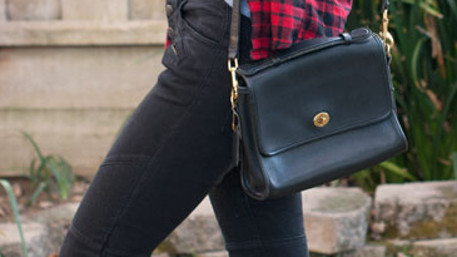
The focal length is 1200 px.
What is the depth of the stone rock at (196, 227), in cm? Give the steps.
Edge pixels: (161, 247), (224, 247)
Real span ≈ 22.2 cm
Apparent span = 224 - 161 = 63 px
Depth = focal length * real span / apparent span = 1200 * 22.2 / 63 = 422.9 cm
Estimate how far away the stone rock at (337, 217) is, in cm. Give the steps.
Edge pixels: (336, 186), (336, 256)
Real span ≈ 23.9 cm
Apparent span = 256 - 186 = 70 px
Depth = focal length * real span / apparent span = 1200 * 23.9 / 70 = 409.7 cm
